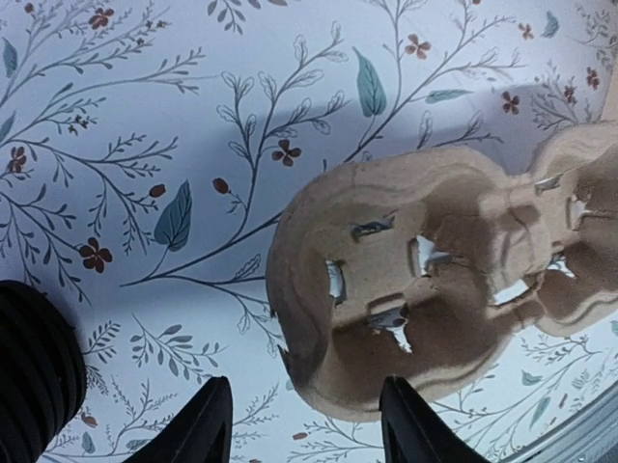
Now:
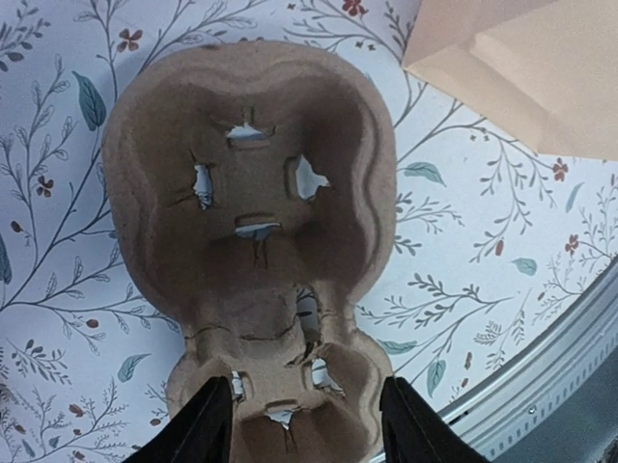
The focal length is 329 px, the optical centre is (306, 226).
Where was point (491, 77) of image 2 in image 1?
out of view
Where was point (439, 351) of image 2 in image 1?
[551, 388]
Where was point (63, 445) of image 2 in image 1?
hidden
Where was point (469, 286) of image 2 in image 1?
[584, 336]
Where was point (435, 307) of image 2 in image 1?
[561, 348]
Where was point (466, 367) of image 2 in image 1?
[560, 407]
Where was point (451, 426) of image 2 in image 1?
[527, 462]
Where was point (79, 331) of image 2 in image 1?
[262, 326]
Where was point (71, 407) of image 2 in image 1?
hidden
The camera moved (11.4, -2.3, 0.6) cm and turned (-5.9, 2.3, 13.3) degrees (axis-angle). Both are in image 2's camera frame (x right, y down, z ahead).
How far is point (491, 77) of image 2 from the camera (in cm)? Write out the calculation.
Match in image 1: out of view, so can't triangulate
Depth by eye ≈ 11.4 cm
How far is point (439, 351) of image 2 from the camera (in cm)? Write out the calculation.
Match in image 1: (551, 388)
Lens distortion: too large to triangulate
Depth by eye ≈ 19.5 cm
